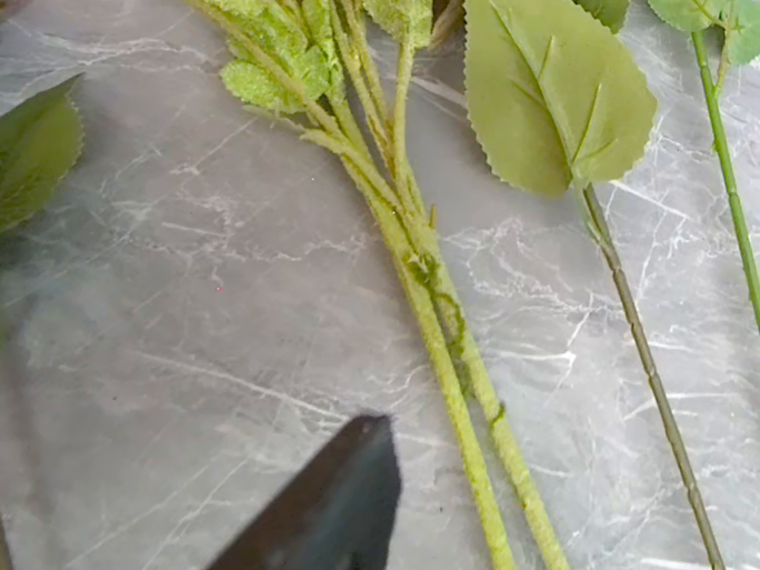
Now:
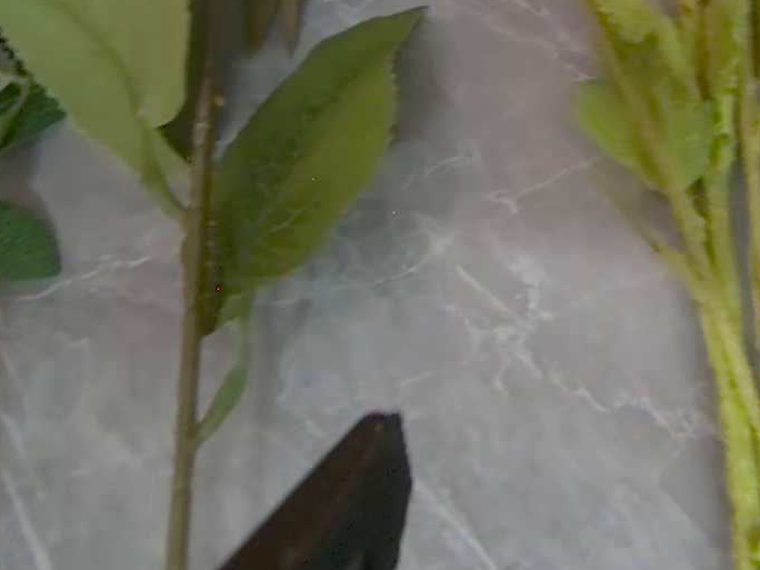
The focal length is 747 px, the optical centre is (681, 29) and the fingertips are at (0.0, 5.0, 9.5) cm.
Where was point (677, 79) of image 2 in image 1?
[290, 35]
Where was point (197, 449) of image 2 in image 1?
out of view
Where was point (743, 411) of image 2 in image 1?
[385, 201]
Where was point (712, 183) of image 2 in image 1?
[333, 95]
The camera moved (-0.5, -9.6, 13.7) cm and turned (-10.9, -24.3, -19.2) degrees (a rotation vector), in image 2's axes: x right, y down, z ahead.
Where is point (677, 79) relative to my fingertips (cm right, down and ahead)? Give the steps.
In image 1: (290, 35)
Lens distortion: small
Corrected for the turn = (290, 35) rotated by (10.9, 24.3, 19.2) degrees = (668, -170)
Shift in y = -170 - 79 = -249 px
Pixels from centre = -170 - 29 = -199 px
Depth = (focal length * move down - pixels from centre * move ahead) / shift = (747 * (-9.6) - (-199) * 13.7) / (-249) = (-7171.2 - (-2726.3)) / (-249) = -4444.9 / (-249) = 17.9 cm
Right of the camera = (x - centre x) * depth / focal length = (677 - 681) * 17.9 / 747 = -0.1 cm
Down from the camera = (y - centre y) * depth / focal length = (79 - 29) * 17.9 / 747 = 1.2 cm
From the fingertips = (right, down, depth) - fingertips = (-0.1, 1.2, 17.9) - (0.0, 5.0, 9.5) = (-0.1, -3.8, 8.4) cm
Would the fingertips close on that exact spot? no
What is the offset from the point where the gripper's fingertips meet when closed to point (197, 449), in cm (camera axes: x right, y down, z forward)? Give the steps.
In image 1: out of view, so can't triangulate
Estimated depth ≈ 16.9 cm
Right of the camera ≈ -11.0 cm
Down from the camera ≈ 8.9 cm
From the fingertips = (right, down, depth) - fingertips = (-11.0, 8.9, 16.9) - (0.0, 5.0, 9.5) = (-11.0, 3.9, 7.4) cm
Would the fingertips close on that exact spot? no
